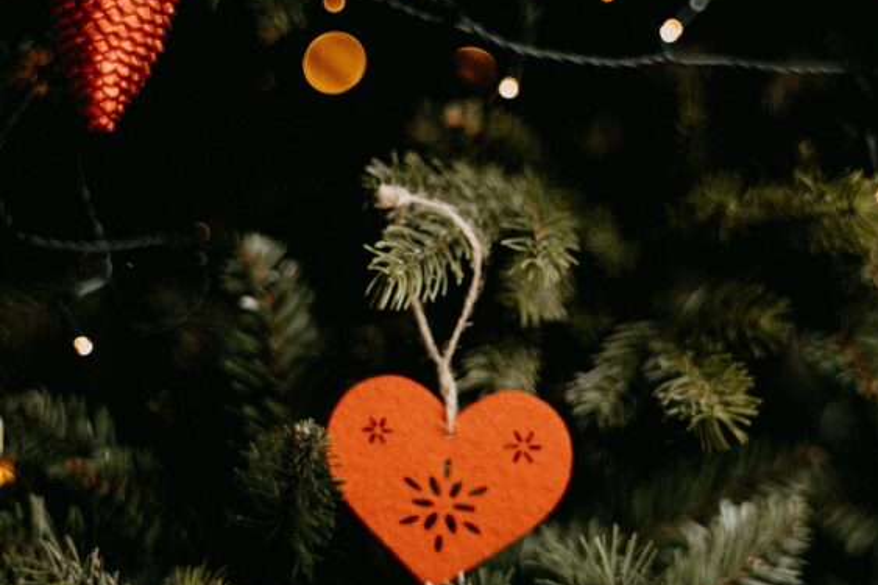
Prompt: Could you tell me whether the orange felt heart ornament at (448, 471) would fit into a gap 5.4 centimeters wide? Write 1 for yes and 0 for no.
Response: 0

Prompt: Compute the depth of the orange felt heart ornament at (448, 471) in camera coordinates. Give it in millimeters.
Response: About 573 millimeters

